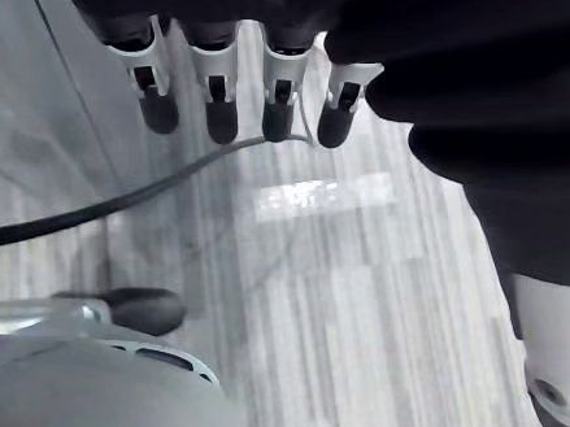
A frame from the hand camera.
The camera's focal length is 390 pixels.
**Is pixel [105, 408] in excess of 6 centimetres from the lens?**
yep

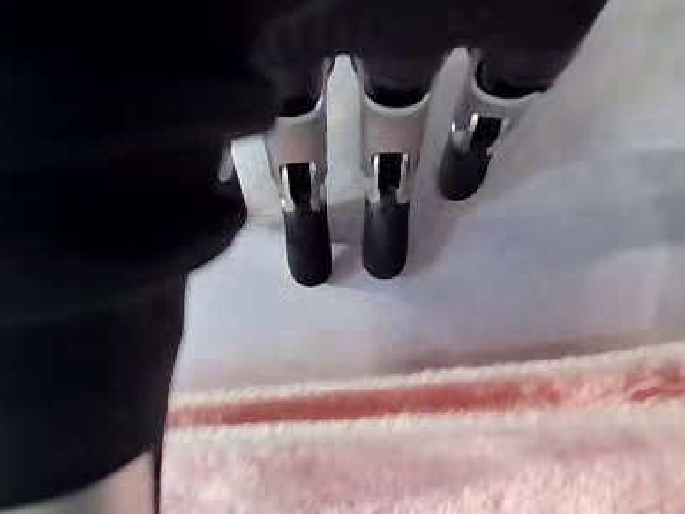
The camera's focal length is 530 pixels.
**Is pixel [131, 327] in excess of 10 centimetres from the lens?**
nope

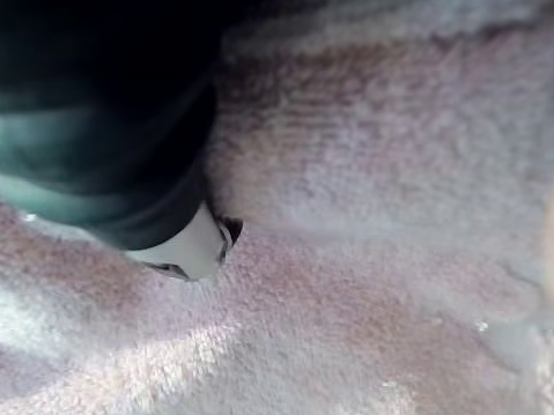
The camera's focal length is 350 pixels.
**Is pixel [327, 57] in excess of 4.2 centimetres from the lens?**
yep

